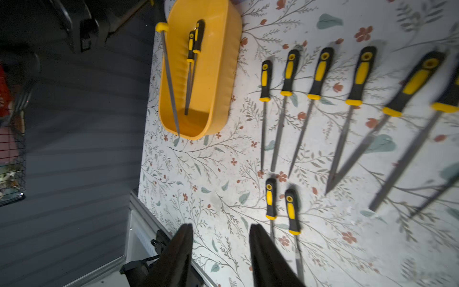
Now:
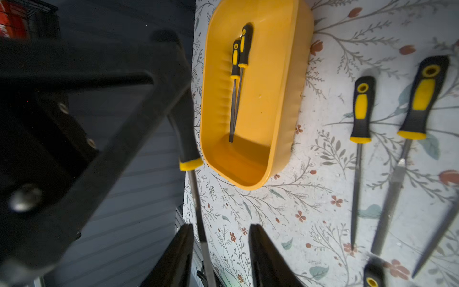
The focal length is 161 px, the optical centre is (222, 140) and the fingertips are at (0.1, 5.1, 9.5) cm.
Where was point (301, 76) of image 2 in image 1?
[234, 59]
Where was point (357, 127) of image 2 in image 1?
[263, 91]
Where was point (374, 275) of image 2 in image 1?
[270, 182]
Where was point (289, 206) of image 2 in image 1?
[227, 157]
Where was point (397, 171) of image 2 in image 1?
[281, 117]
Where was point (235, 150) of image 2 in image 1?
[189, 120]
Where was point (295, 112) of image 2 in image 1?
[230, 84]
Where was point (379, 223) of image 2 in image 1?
[274, 151]
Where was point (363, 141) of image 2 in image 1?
[266, 100]
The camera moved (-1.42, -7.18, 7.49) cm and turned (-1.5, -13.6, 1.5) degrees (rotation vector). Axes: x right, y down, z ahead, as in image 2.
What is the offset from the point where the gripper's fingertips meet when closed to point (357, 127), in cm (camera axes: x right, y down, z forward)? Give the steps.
Match in image 1: (263, 91)
Lens distortion: small
With the camera's turn undone = (263, 91) rotated by (1.5, 13.6, -1.5) degrees = (306, 80)
Shift in x = 306 - 357 = -51 px
Pixels from centre = 306 - 222 = 84 px
Depth = (focal length · move right - pixels from centre · move ahead) / shift = (161 · (-1.42) - 84 · 7.49) / (-51) = (-228.62 - 629.16) / (-51) = -857.78 / (-51) = 16.8 cm
Right of the camera = (x - centre x) · depth / focal length = (357 - 222) · 16.8 / 161 = 14.1 cm
Down from the camera = (y - centre y) · depth / focal length = (127 - 140) · 16.8 / 161 = -1.4 cm
Offset = (right, down, depth) - fingertips = (14.1, -1.4, 16.8) - (0.1, 5.1, 9.5) = (14.0, -6.5, 7.3) cm
Between the fingers? no
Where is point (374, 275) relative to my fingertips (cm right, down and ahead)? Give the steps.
Match in image 1: (270, 182)
Lens distortion: small
With the camera's turn undone = (270, 182) rotated by (1.5, 13.6, -1.5) degrees = (316, 180)
Shift in y = 180 - 275 = -95 px
Pixels from centre = 180 - 140 = 40 px
Depth = (focal length · move down - pixels from centre · move ahead) / shift = (161 · (-7.18) - 40 · 7.49) / (-95) = (-1155.98 - 299.6) / (-95) = -1455.58 / (-95) = 15.3 cm
Right of the camera ≈ 14.4 cm
Down from the camera ≈ 11.9 cm
Offset = (right, down, depth) - fingertips = (14.4, 11.9, 15.3) - (0.1, 5.1, 9.5) = (14.3, 6.8, 5.8) cm
Between the fingers? no
